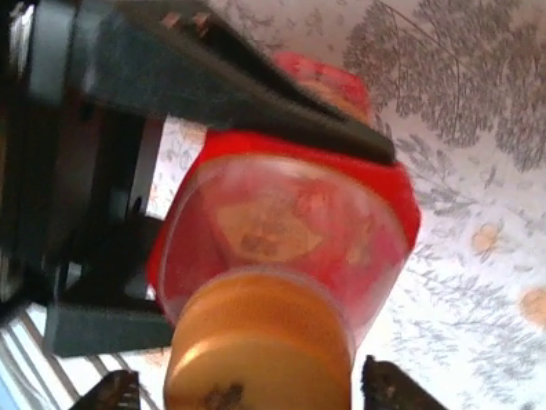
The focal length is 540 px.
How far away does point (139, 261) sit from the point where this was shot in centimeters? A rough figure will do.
approximately 17 cm
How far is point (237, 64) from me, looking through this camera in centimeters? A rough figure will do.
approximately 15 cm
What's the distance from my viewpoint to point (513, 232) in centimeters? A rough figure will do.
approximately 30 cm
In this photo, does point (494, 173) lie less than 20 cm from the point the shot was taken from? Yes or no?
no
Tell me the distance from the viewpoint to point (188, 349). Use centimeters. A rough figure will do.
approximately 8 cm
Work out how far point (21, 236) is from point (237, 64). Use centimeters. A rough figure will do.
approximately 7 cm
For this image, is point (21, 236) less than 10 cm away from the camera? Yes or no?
no
